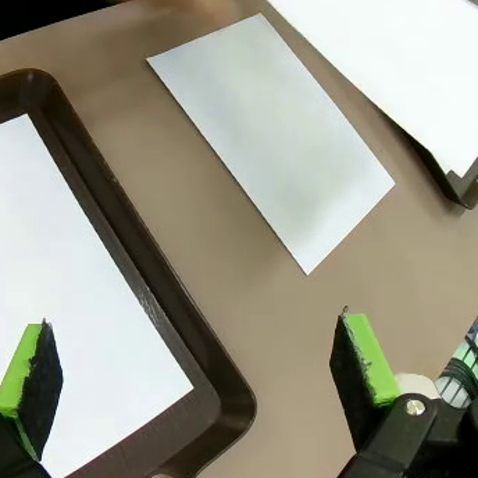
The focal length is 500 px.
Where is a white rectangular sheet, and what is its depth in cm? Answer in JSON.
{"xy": [271, 122], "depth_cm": 58.5}
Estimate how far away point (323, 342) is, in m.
0.488
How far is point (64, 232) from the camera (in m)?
0.430
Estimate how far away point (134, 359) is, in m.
0.408
